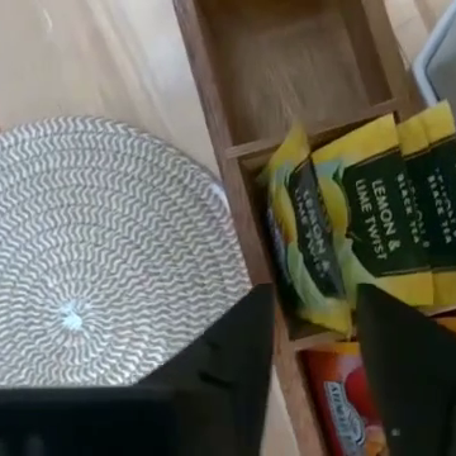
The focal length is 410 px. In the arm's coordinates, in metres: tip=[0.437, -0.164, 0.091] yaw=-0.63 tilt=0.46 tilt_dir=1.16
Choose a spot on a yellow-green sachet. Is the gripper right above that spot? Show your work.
Yellow-green sachet: pixel (295, 214)
Spot straight below the gripper: (325, 292)
Offset right in the picture ~ -0.009 m
Offset up in the picture ~ 0.027 m
Picture right, in the arm's axes = (cos(yaw), sin(yaw)) = (cos(-0.63), sin(-0.63)) = (0.808, -0.589)
Picture up, in the arm's axes = (-sin(yaw), cos(yaw)) = (0.589, 0.808)
Move = offset right * picture right + offset up * picture up = -0.009 * (0.808, -0.589) + 0.027 * (0.589, 0.808) = (0.009, 0.027) m
Target = tip + move = (0.437, -0.164) + (0.009, 0.027) = (0.446, -0.137) m
Length of the move = sqrt(0.009**2 + 0.027**2) = 0.028 m
Lined up (within 0.02 m)? 0.028 >= 0.02, so no
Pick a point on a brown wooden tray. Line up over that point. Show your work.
Brown wooden tray: pixel (295, 58)
Spot straight below the gripper: (325, 292)
Offset right in the picture ~ -0.013 m
Offset up in the picture ~ 0.106 m
Picture right, in the arm's axes = (cos(yaw), sin(yaw)) = (cos(-0.63), sin(-0.63)) = (0.808, -0.589)
Picture up, in the arm's axes = (-sin(yaw), cos(yaw)) = (0.589, 0.808)
Move = offset right * picture right + offset up * picture up = -0.013 * (0.808, -0.589) + 0.106 * (0.589, 0.808) = (0.052, 0.093) m
Target = tip + move = (0.437, -0.164) + (0.052, 0.093) = (0.489, -0.071) m
Length of the move = sqrt(0.052**2 + 0.093**2) = 0.107 m
Lined up already (within 0.02 m)? 0.107 >= 0.02, so no
